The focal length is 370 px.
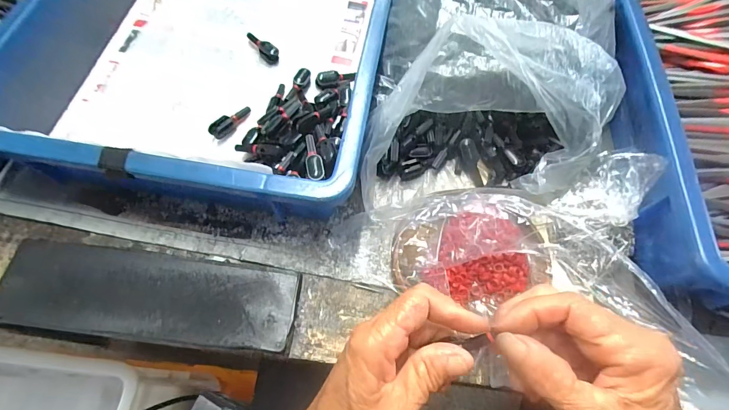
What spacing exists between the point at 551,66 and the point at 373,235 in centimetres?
18.1

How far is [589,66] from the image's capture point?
27.8 cm

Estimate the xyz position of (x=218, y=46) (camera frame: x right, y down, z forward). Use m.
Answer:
(-0.148, -0.160, 0.378)

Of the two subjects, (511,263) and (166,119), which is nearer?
(511,263)

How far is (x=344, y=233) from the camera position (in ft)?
1.003

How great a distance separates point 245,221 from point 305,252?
58 millimetres

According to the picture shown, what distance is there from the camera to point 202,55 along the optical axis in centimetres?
37.2

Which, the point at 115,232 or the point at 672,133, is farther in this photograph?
the point at 115,232

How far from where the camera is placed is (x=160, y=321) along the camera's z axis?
0.867ft

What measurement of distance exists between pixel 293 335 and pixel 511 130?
0.792 ft

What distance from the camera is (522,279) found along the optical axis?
273 millimetres

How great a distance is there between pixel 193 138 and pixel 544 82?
28.5 centimetres

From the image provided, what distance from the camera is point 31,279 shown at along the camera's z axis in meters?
0.275

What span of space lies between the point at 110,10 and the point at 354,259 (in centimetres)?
34.4

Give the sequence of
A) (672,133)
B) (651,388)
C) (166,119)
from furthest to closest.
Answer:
(166,119)
(672,133)
(651,388)

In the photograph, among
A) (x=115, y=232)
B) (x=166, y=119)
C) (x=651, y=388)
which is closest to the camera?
(x=651, y=388)

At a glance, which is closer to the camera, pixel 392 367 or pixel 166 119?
pixel 392 367

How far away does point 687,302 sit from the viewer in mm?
275

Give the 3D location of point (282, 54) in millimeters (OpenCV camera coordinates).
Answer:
(-83, -151, 376)

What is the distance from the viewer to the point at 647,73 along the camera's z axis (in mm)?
280

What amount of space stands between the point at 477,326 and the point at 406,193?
0.464 feet

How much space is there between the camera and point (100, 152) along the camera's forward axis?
24.2cm

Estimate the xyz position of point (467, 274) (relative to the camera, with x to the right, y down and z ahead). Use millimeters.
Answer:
(76, 51, 275)
